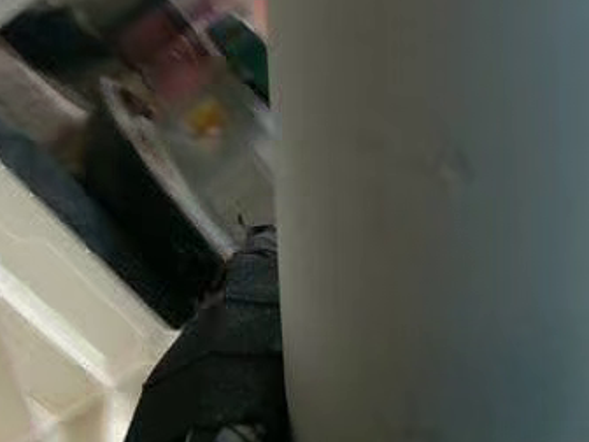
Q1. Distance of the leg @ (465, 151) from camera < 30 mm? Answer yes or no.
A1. no

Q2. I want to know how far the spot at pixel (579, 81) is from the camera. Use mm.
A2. 55

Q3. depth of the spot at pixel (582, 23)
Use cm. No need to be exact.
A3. 6

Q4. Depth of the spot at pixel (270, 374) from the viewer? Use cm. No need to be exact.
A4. 7

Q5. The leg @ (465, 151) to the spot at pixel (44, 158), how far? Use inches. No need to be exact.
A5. 30

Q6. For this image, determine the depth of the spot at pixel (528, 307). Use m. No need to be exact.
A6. 0.05

